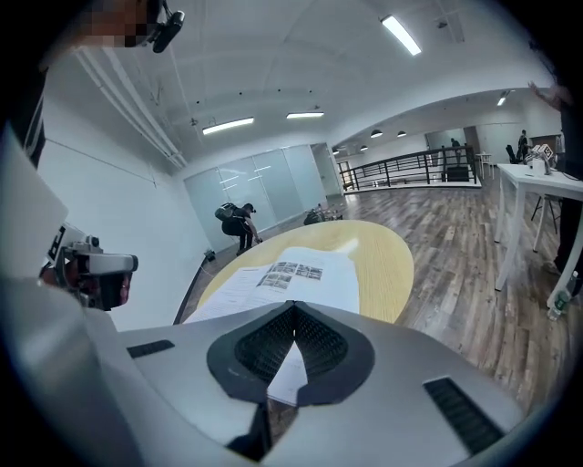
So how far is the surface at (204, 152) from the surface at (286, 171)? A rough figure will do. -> 2.7 m
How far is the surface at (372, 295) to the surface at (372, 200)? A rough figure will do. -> 4.0 m
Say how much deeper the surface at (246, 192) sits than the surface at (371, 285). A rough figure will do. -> 3.9 m
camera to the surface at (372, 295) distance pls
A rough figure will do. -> 0.2 m
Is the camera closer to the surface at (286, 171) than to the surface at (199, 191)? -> no
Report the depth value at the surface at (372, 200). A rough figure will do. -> 3.4 m
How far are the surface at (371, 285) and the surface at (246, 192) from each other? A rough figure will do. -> 4.5 m
